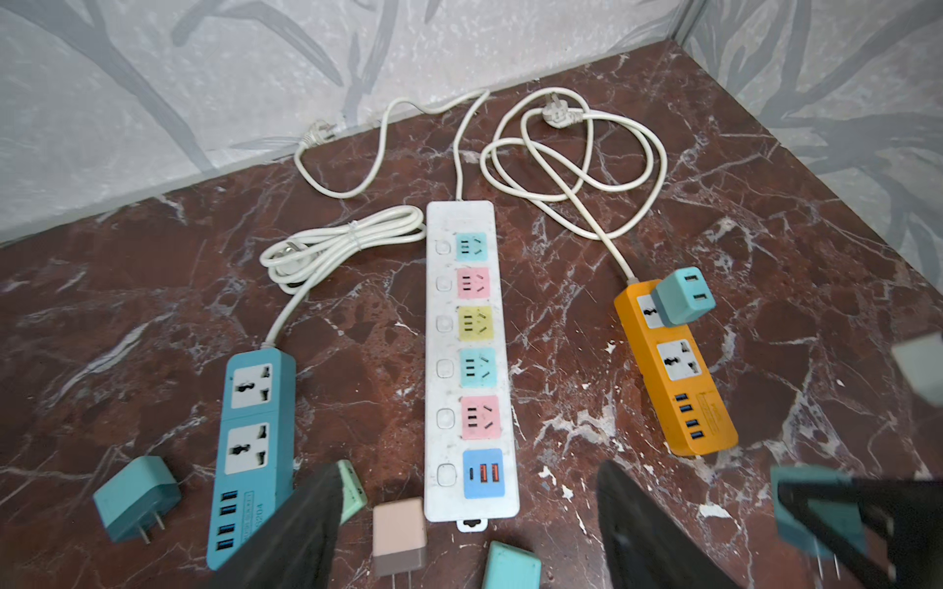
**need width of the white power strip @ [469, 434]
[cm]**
approximately 7.7 centimeters

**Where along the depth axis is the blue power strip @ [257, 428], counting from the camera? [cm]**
approximately 29.0 centimeters

